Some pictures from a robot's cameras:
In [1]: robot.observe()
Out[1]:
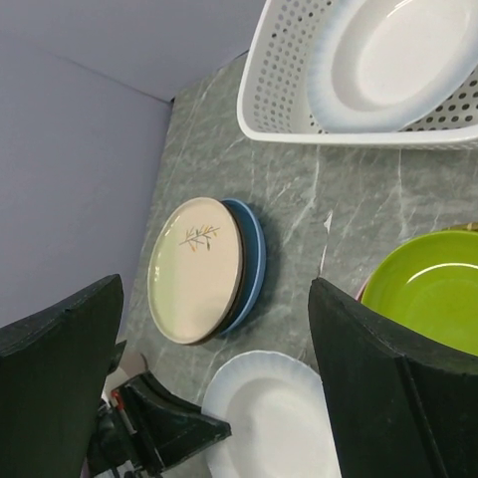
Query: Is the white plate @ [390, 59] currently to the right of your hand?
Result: Yep
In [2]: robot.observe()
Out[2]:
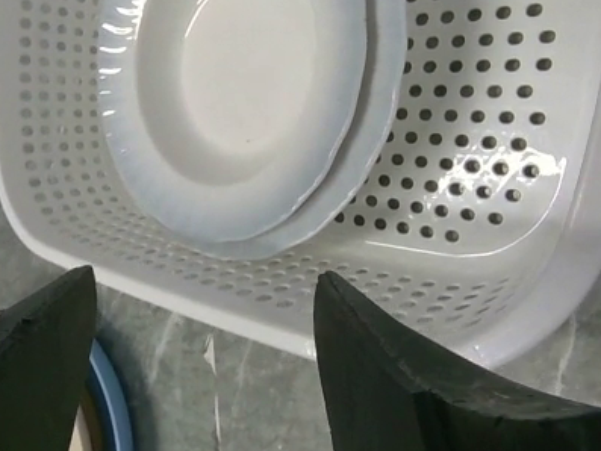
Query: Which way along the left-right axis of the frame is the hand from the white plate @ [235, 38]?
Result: left
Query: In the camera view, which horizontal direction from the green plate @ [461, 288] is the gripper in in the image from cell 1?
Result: left
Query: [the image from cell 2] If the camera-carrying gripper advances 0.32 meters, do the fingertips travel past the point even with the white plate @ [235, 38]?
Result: Yep
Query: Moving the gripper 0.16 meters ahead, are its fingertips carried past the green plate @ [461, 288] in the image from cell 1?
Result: Yep
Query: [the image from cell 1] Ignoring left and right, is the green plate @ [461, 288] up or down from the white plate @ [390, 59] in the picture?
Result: down
